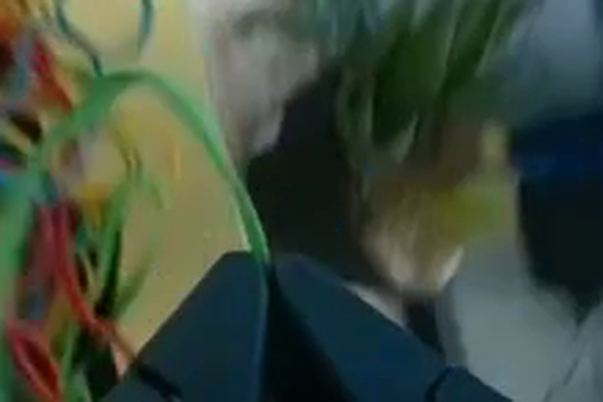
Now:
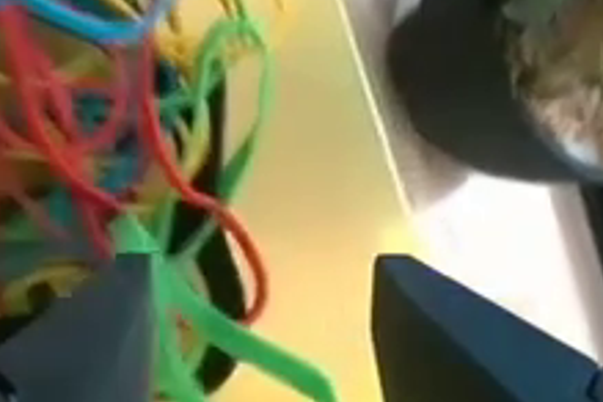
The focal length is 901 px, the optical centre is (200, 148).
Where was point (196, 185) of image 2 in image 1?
[96, 314]
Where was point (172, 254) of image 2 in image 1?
[72, 371]
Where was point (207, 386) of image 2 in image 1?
out of view
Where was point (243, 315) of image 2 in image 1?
out of view
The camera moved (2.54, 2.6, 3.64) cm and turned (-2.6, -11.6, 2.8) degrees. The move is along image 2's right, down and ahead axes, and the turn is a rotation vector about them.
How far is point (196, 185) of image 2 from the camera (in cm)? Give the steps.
Same point in image 1: (96, 314)
Lens distortion: small
Without the rotation = (96, 314) rotated by (2.6, 11.6, -2.8) degrees = (286, 272)
Shift in x = 286 - 196 = 90 px
Pixels from centre = 286 - 200 = 86 px
Depth = (focal length · move right - pixels from centre · move ahead) / shift = (901 · 2.54 - 86 · 3.64) / 90 = (2288.54 - 313.04) / 90 = 1975.5 / 90 = 21.9 cm
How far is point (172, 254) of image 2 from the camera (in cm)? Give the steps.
Same point in image 1: (72, 371)
Lens distortion: small
Without the rotation = (72, 371) rotated by (2.6, 11.6, -2.8) degrees = (266, 328)
Shift in x = 266 - 172 = 94 px
Pixels from centre = 266 - 200 = 66 px
Depth = (focal length · move right - pixels from centre · move ahead) / shift = (901 · 2.54 - 66 · 3.64) / 94 = (2288.54 - 240.24) / 94 = 2048.3 / 94 = 21.8 cm
